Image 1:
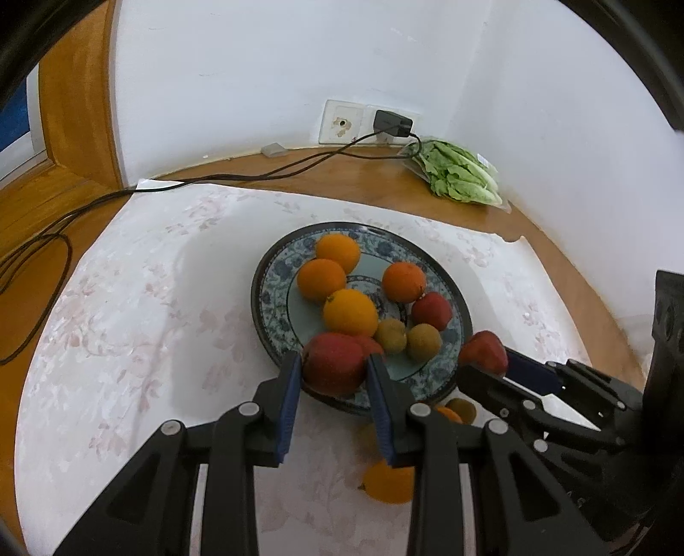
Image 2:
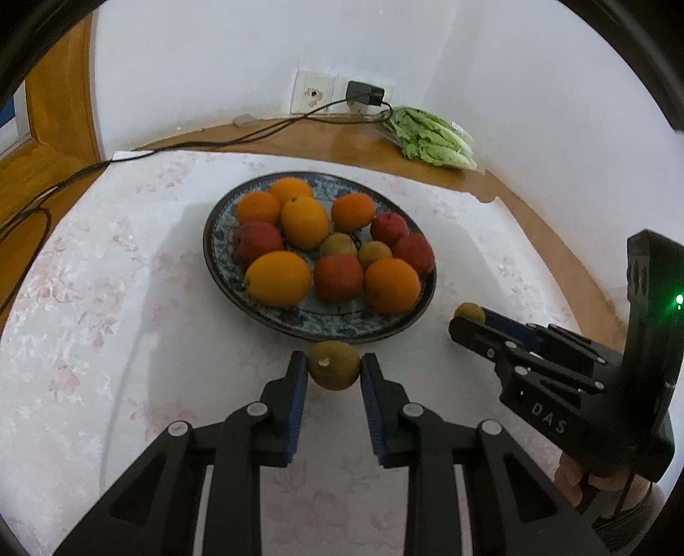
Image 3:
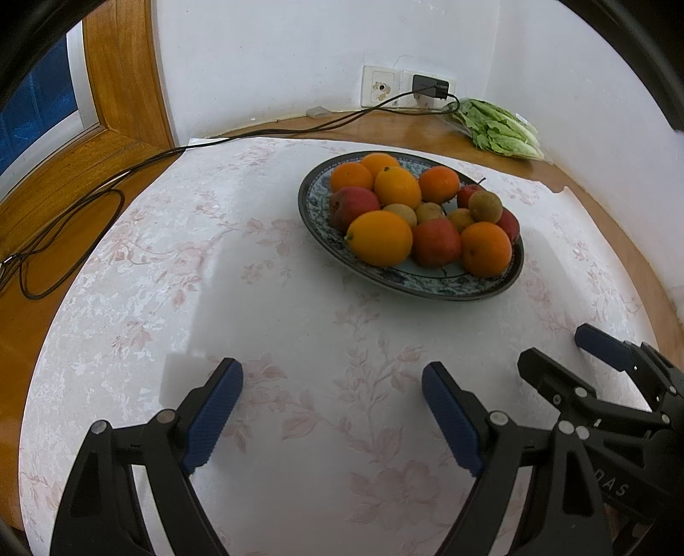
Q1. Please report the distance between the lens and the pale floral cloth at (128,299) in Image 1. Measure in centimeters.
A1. Roughly 16.1 cm

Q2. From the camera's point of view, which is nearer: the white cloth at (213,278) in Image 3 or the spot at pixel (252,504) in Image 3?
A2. The spot at pixel (252,504) in Image 3

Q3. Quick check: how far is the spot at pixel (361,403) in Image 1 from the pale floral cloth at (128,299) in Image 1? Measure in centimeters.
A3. Roughly 18.7 cm

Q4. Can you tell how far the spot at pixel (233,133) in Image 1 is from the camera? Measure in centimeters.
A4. Roughly 31.7 cm

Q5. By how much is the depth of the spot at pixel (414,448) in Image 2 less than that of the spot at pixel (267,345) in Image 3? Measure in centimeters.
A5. 6.1 cm

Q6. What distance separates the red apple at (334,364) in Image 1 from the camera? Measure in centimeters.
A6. Roughly 11.2 cm

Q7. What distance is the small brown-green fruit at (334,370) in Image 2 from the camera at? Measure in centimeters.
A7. Roughly 11.0 cm

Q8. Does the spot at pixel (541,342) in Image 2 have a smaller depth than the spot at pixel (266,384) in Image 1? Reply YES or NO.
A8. NO

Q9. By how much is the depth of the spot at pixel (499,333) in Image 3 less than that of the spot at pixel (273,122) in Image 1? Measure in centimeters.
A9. 20.5 cm

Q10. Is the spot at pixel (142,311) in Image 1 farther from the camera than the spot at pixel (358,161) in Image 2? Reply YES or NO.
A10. NO

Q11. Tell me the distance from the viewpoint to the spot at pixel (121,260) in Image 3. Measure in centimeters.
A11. Roughly 15.8 cm

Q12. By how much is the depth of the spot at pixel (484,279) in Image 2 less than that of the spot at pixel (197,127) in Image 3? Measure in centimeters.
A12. 6.5 cm

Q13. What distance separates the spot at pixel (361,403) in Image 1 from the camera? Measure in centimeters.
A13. Roughly 14.4 cm

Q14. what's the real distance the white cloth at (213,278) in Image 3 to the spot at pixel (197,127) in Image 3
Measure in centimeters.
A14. Roughly 30.5 cm

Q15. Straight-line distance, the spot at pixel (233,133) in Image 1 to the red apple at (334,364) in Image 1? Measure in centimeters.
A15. Roughly 36.6 cm

